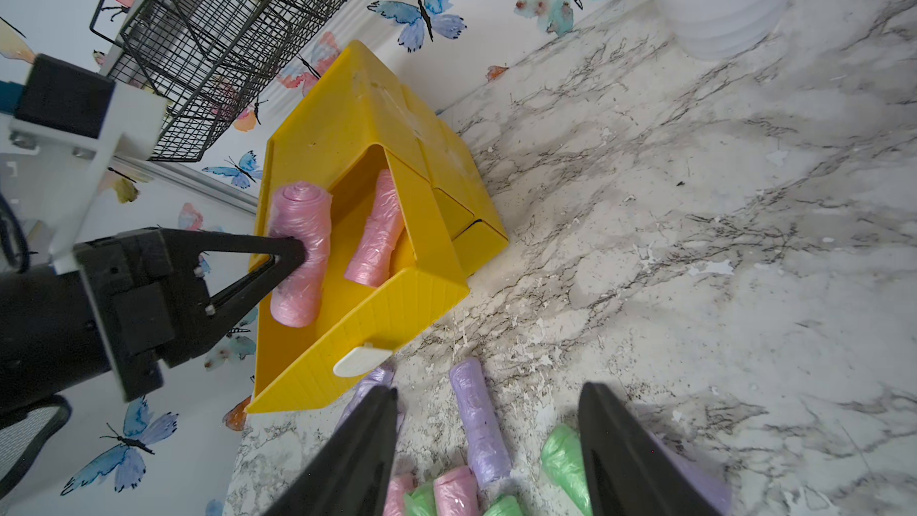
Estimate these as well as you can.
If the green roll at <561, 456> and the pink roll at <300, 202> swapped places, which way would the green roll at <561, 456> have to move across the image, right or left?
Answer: left
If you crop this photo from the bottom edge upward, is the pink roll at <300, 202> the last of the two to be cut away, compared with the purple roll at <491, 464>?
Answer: yes
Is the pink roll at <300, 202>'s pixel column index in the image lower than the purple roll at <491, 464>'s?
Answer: yes
